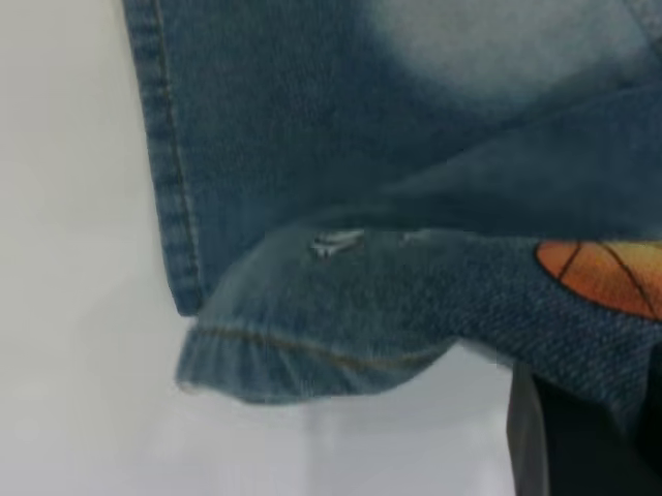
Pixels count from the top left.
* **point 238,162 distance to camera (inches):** 12.8
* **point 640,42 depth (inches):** 12.7
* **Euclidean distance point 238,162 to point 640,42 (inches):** 8.4
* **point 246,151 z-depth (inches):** 12.8
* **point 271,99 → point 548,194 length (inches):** 5.8
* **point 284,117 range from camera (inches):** 12.8
